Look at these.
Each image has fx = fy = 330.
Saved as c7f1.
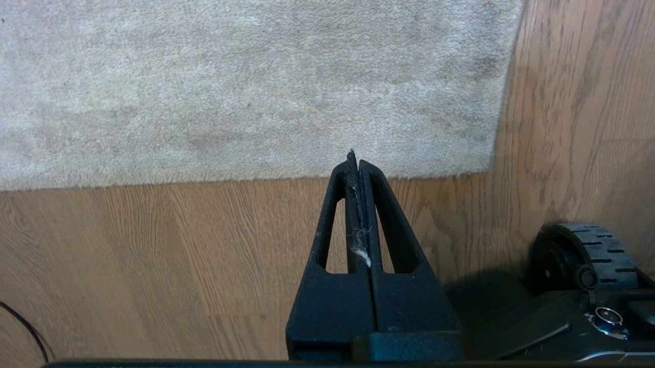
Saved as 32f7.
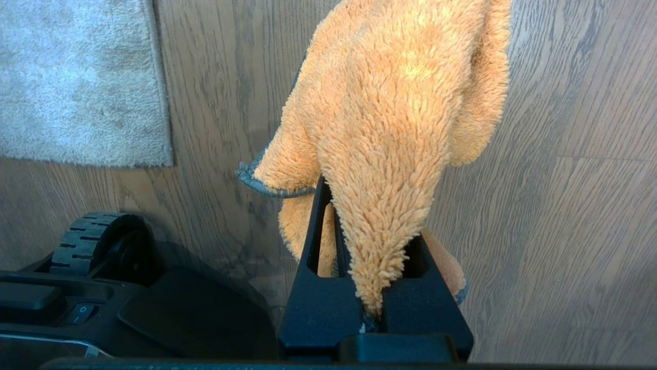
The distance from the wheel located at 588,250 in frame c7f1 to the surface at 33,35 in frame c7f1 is 0.765 meters.
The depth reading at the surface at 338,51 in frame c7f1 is 0.416 meters.
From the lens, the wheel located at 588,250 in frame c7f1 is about 0.424 meters away.
